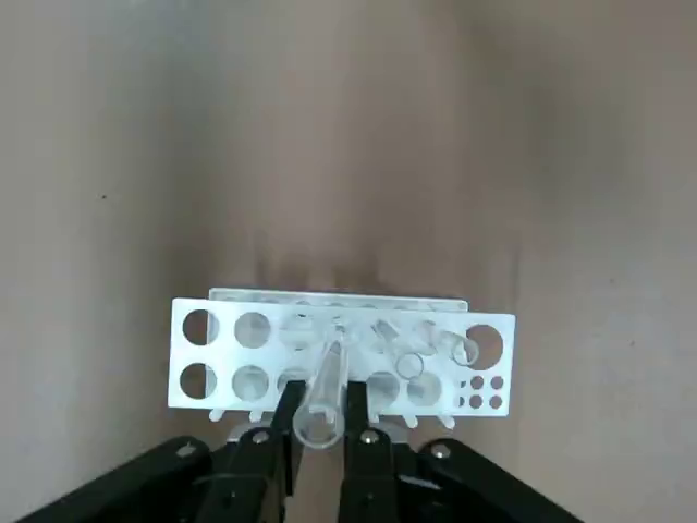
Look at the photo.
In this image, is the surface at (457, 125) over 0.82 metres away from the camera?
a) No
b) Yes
a
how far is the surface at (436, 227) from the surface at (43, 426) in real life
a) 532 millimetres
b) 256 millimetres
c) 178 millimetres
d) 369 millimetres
d
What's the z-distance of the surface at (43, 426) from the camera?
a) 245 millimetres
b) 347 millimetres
b
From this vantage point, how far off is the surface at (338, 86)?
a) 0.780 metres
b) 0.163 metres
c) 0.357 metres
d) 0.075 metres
c
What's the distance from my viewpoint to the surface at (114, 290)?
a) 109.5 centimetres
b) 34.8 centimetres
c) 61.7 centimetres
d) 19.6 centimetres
b
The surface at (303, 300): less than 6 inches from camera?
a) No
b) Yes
a
